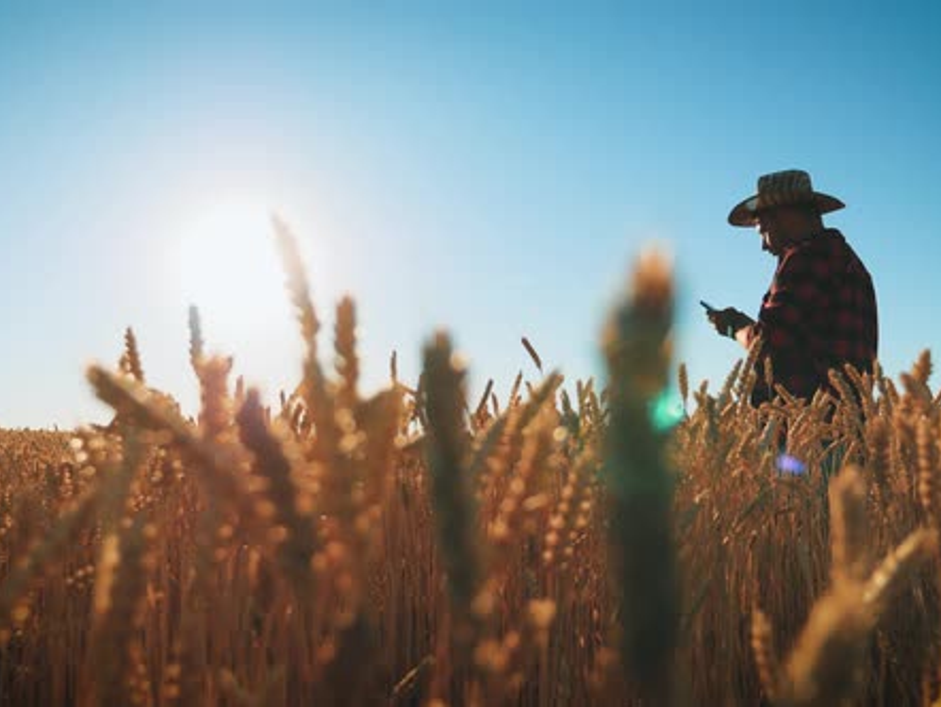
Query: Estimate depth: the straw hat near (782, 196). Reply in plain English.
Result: The distance from the camera to the straw hat near (782, 196) is 9.2 ft.
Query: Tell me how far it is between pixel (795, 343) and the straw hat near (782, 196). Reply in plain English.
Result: The distance separating pixel (795, 343) and the straw hat near (782, 196) is roughly 1.8 ft.
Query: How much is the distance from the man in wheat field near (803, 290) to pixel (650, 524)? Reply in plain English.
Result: Going straight from the man in wheat field near (803, 290) to pixel (650, 524) covers 7.3 ft.
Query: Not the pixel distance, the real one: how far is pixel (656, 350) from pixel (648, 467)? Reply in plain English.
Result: Pixel (648, 467) lies at a distance from pixel (656, 350) of about 0.3 ft.
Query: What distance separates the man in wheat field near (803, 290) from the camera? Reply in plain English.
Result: The man in wheat field near (803, 290) lies at roughly 8.6 ft from the camera.
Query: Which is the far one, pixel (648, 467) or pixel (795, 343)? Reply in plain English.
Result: Of the pair pixel (648, 467) and pixel (795, 343), the one farther out is pixel (795, 343).
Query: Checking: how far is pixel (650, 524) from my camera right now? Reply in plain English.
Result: The range from the camera to pixel (650, 524) is 2.1 ft.
